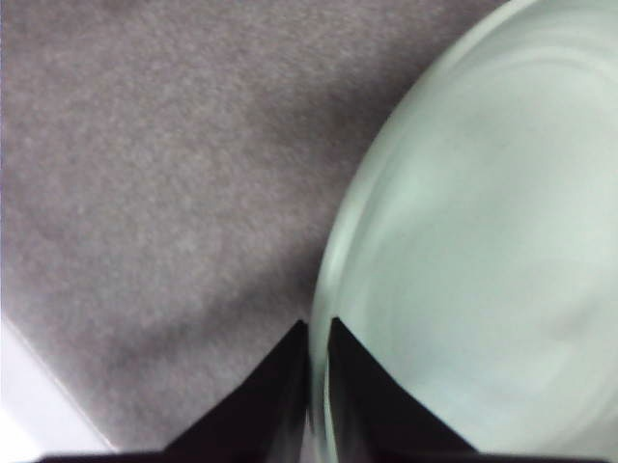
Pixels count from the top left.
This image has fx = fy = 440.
Checking the point at (285,389) against the point at (140,272), the one with less depth is the point at (285,389).
The distance from the point at (285,389) to the point at (3,406) is 11.7 cm.
The estimated depth of the point at (184,146) from the camera is 13.8 cm.
distance from the point at (262,13) to the point at (457,393) is roughly 14.7 cm
Taking the point at (262,13) as the reference, the point at (457,393) is farther away by 2.9 cm.
In camera coordinates, the point at (3,406) has a depth of 14.4 cm.
The point at (239,377) lies at roughly 16.0 cm from the camera.
